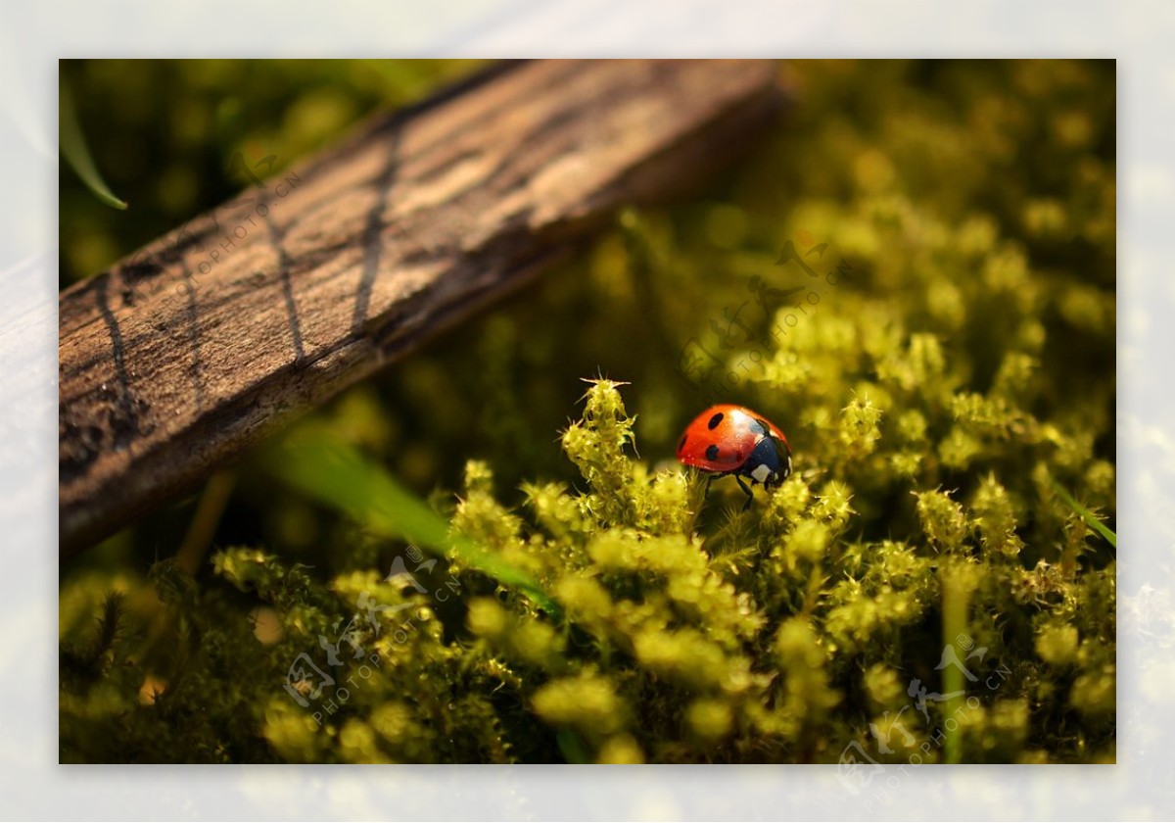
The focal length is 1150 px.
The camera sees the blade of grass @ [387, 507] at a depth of 3.0 inches.
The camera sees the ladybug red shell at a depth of 2.7 inches.
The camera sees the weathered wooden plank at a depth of 2.9 inches.
